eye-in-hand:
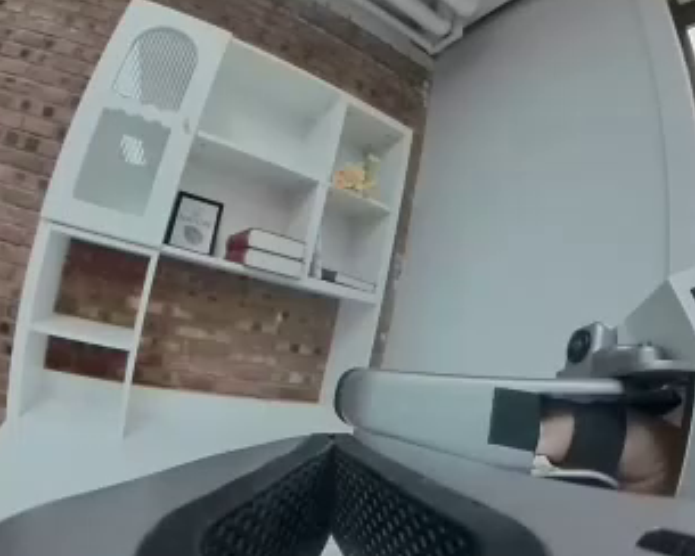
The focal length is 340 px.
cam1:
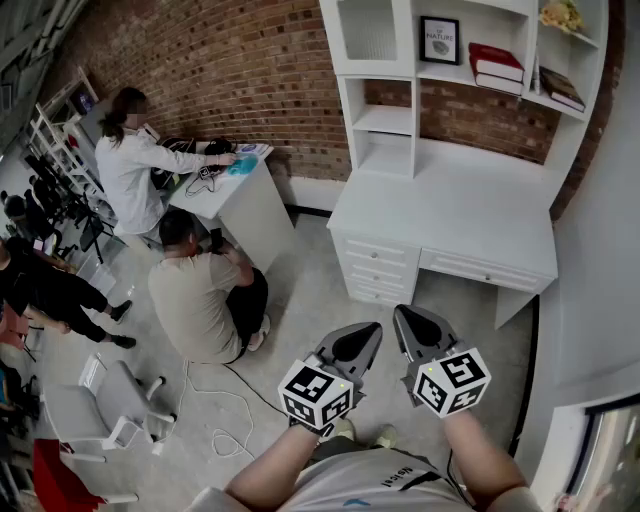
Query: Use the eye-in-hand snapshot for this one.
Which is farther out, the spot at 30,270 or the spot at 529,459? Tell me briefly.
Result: The spot at 30,270 is more distant.
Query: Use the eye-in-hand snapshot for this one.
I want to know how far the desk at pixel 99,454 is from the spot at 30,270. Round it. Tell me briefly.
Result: roughly 46 cm
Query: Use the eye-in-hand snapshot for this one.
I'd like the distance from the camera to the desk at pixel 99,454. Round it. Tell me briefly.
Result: It's 65 cm away.
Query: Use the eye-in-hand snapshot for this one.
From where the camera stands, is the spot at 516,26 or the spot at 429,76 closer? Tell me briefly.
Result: the spot at 516,26
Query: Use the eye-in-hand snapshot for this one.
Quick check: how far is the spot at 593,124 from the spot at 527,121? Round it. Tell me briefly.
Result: I get 27 cm.
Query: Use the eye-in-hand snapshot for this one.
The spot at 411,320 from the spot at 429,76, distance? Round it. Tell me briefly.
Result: About 133 cm apart.
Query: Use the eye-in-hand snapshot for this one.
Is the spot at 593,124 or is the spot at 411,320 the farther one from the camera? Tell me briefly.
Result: The spot at 411,320 is further away.
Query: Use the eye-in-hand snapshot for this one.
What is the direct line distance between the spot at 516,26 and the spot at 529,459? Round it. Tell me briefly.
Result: Looks like 183 cm.
